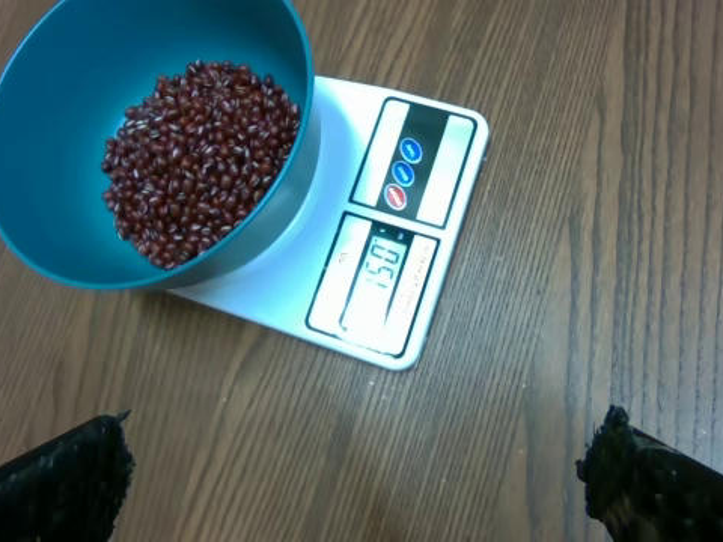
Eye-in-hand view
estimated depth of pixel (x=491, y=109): 29.2cm
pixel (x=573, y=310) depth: 25.4cm
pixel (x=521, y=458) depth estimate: 24.2cm
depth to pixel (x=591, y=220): 26.3cm
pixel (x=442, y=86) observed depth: 30.3cm
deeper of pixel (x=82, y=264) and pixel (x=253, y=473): Pixel (x=253, y=473)
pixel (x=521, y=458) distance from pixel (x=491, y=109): 19.7cm
